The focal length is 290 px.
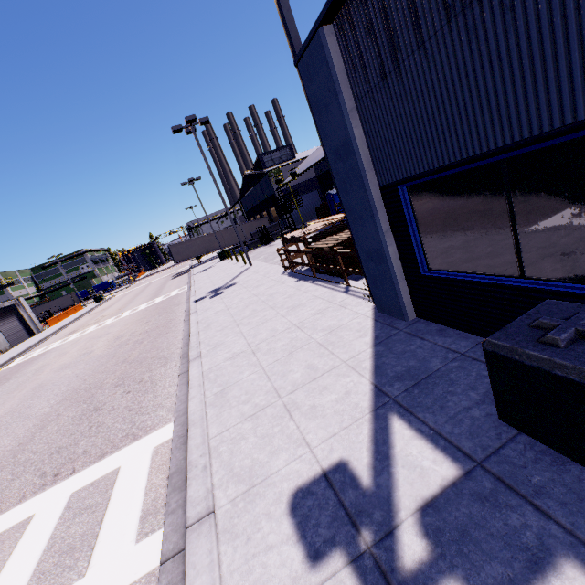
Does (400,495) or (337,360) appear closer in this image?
(400,495)

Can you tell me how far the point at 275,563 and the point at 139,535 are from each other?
7.29 ft

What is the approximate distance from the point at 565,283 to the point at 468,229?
1.22 m

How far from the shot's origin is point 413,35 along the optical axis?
330cm

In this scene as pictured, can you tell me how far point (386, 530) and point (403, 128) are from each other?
180 inches

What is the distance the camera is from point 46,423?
27.5ft

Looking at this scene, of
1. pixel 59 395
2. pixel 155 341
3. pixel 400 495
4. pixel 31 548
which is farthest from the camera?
pixel 155 341

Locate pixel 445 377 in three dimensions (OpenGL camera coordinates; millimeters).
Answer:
(2028, -1120, -3875)

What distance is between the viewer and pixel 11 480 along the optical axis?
6156 mm

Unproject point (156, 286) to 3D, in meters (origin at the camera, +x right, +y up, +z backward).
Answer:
(-18.33, 0.80, -39.50)

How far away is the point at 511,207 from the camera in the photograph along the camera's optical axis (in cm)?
325

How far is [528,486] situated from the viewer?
2395 millimetres

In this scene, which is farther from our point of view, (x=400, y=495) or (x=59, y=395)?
(x=59, y=395)

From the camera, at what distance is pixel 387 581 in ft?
7.14

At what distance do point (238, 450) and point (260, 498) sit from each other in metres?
0.94

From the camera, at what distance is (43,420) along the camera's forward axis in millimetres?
8750

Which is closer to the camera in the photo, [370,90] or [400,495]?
[400,495]

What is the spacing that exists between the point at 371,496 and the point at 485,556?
0.94 m

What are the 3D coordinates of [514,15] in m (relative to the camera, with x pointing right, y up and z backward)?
(1.87, 2.34, -2.46)

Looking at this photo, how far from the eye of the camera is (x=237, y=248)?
2361 inches

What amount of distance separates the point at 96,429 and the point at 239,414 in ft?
14.5

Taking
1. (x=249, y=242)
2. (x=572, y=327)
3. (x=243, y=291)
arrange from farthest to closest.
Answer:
(x=249, y=242) → (x=243, y=291) → (x=572, y=327)

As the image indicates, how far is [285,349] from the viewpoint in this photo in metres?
6.42
